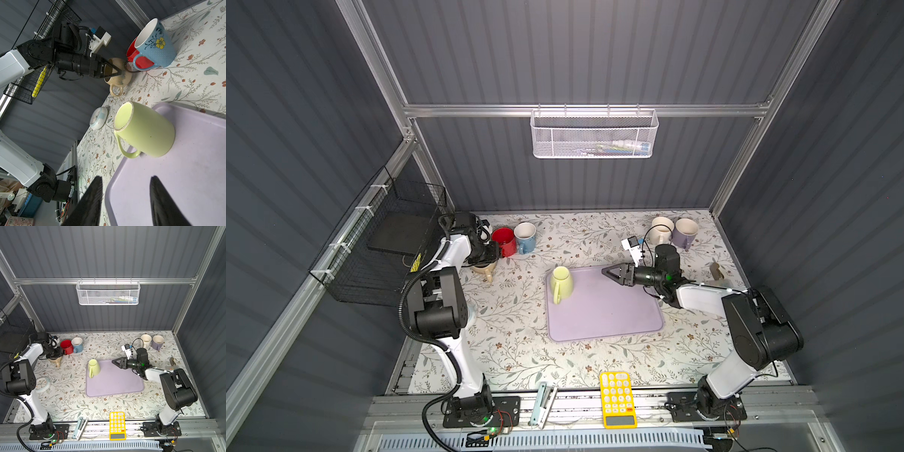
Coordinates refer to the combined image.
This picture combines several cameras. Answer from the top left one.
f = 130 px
Follow the gripper's pointing line: does it get within 20 mm of the yellow-green mug at (144,130)?
Answer: No.
With 48 mm more along my pointing direction, would I still be short of the yellow-green mug at (144,130)?
Answer: Yes.
Camera view: the tan mug at (120,80) left or right of the gripper?
Answer: Left.
How far away along the pointing direction is the tan mug at (120,80) from the gripper fingertips?
Answer: 397 mm.
